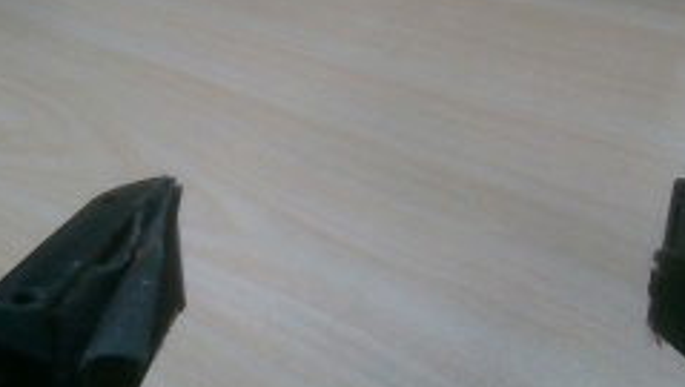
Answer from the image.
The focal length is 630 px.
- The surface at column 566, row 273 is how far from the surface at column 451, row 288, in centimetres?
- 2.9 cm
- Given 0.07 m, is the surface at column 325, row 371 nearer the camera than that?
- No
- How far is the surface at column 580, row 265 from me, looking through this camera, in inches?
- 6.2 in
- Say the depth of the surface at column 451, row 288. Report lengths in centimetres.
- 16.0 cm
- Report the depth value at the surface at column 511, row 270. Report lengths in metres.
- 0.160 m
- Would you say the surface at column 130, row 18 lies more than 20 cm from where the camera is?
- Yes
